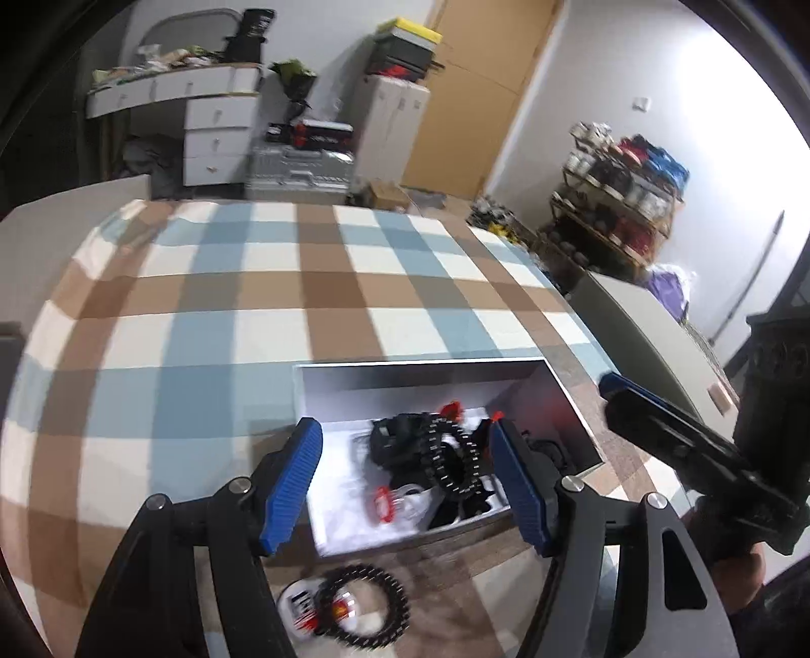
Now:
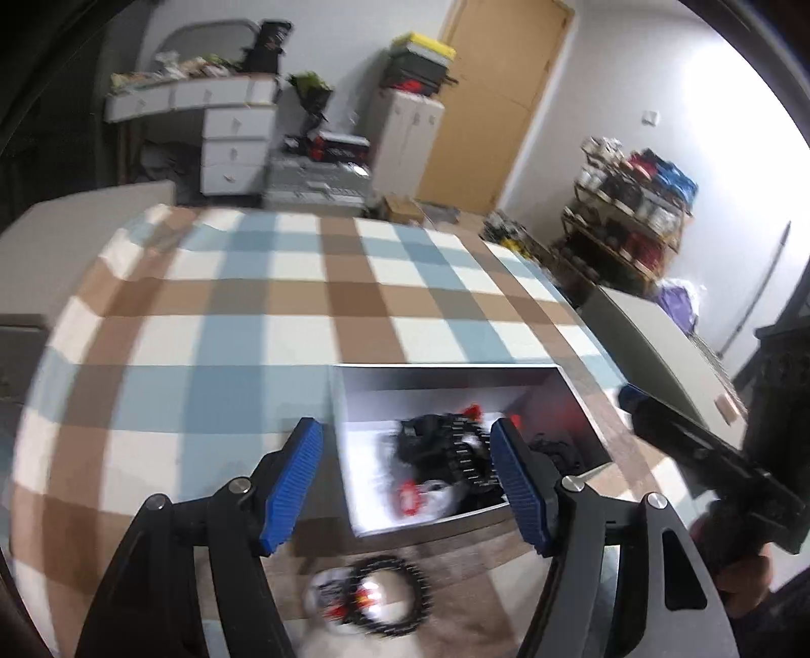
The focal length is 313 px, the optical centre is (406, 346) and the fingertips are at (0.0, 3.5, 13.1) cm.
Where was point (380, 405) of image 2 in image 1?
[353, 405]
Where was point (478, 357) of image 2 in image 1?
[461, 347]
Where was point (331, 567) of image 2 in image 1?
[303, 577]
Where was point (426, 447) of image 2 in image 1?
[402, 448]
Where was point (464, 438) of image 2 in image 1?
[443, 439]
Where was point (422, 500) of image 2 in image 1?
[398, 506]
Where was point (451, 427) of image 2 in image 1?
[427, 429]
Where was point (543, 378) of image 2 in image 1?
[529, 371]
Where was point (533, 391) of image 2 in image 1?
[519, 385]
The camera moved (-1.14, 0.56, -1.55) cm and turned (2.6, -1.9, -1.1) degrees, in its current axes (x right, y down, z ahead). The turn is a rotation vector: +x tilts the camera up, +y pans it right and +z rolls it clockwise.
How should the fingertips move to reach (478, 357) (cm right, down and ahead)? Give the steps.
In image 1: (461, 347)
Lens distortion: small
Without the rotation = (461, 347) rotated by (-2.6, 1.9, 1.1) degrees = (472, 362)
Disparity in x = 472 - 478 = -6 px, too small to triangulate
Depth by eye ≈ 32.0 cm
Right of the camera ≈ 7.6 cm
Down from the camera ≈ 1.1 cm
From the fingertips = (right, down, depth) - fingertips = (7.6, 1.1, 32.0) - (0.0, 3.5, 13.1) = (7.6, -2.4, 18.9) cm
Would closing now pinch that exact spot? no
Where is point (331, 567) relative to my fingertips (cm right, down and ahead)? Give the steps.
In image 1: (303, 577)
Lens distortion: too large to triangulate
Depth by eye ≈ 14.4 cm
Right of the camera ≈ -4.3 cm
Down from the camera ≈ 12.8 cm
From the fingertips = (right, down, depth) - fingertips = (-4.3, 12.8, 14.4) - (0.0, 3.5, 13.1) = (-4.3, 9.3, 1.3) cm
Would closing now pinch that exact spot? no
